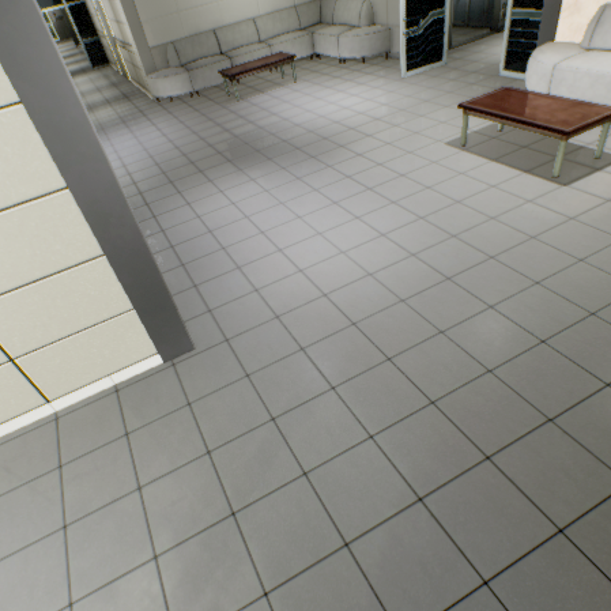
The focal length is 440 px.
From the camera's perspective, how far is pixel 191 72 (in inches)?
409

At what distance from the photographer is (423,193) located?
527cm

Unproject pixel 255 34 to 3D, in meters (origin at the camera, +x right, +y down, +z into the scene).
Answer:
(-1.29, -6.74, 11.23)

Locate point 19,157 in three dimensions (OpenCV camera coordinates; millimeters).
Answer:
(-1667, -858, 2521)

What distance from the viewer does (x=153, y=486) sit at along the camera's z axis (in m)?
2.81

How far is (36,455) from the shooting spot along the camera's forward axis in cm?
315

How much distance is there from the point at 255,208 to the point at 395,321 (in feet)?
9.25

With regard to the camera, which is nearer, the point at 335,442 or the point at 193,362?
the point at 335,442

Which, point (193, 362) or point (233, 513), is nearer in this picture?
point (233, 513)

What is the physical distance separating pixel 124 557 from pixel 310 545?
1120mm

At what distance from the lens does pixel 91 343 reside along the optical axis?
3326 millimetres

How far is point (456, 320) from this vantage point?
3.58 meters

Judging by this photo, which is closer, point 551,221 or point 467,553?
point 467,553

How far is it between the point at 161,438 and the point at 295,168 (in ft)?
15.0

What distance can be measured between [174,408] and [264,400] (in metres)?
0.71

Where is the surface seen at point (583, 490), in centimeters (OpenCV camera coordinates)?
(153, 103, 241)

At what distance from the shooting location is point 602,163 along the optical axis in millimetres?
5132

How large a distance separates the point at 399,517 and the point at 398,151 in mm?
5192

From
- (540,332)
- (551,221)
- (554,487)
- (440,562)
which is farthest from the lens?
(551,221)

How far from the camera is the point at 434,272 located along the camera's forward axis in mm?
4093

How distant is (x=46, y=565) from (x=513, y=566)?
2.65 metres

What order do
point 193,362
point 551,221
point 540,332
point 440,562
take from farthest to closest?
point 551,221 → point 193,362 → point 540,332 → point 440,562

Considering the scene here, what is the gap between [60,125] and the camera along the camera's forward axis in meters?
2.52
